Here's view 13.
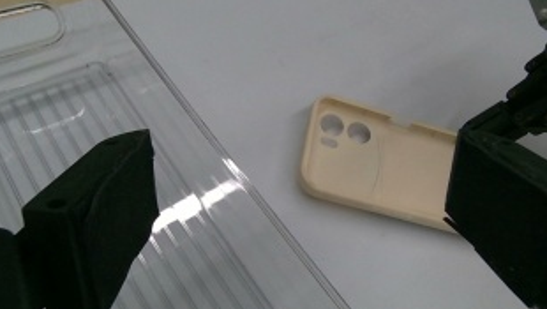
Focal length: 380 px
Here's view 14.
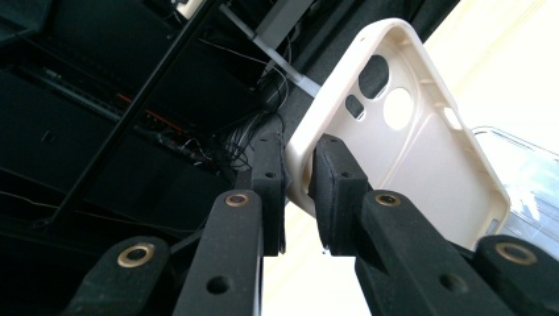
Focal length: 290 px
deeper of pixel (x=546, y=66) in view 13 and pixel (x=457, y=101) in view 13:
pixel (x=457, y=101) in view 13
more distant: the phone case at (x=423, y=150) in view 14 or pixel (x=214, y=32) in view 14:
pixel (x=214, y=32) in view 14
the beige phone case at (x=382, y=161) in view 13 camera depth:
286 mm
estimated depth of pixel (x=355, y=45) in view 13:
355 mm
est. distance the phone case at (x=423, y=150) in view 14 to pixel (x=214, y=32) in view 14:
1530 mm
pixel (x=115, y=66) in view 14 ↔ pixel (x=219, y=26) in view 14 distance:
543 mm
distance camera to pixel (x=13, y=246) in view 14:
794 mm
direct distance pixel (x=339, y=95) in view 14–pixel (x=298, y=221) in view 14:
247 mm
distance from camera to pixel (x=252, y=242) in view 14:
62 mm
